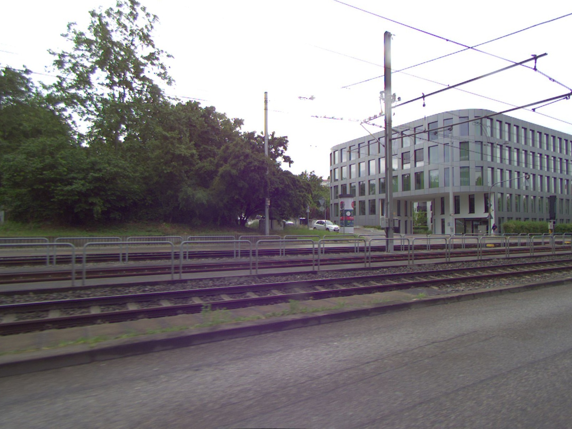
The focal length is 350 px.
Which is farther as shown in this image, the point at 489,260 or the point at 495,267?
the point at 489,260

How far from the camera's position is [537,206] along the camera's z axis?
61.9 metres

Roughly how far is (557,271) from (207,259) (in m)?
11.7

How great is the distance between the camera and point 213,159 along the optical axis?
93.3ft

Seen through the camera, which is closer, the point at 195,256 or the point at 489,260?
the point at 195,256

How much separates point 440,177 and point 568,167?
34.0 meters

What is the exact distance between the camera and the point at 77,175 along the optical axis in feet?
72.2

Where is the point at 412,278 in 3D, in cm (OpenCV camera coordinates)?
(379, 185, 1079)

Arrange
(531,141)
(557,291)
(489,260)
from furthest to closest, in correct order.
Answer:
1. (531,141)
2. (489,260)
3. (557,291)

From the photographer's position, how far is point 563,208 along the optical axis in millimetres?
67347

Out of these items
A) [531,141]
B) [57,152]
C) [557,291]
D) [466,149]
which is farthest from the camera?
[531,141]

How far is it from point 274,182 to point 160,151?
8.87m

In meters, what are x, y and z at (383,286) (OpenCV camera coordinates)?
(2.38, 1.70, 8.78)

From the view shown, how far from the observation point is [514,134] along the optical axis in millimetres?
57769

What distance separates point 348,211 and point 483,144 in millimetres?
29070

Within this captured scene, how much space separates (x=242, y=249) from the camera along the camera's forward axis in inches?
696

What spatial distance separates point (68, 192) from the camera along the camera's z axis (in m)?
21.6

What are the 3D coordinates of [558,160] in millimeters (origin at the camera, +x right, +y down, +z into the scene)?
(49328, -9354, 66122)

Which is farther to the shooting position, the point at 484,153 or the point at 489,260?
the point at 484,153

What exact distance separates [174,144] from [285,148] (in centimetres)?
928

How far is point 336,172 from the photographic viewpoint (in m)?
72.7

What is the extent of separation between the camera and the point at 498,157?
5535 centimetres

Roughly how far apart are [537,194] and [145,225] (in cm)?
6478
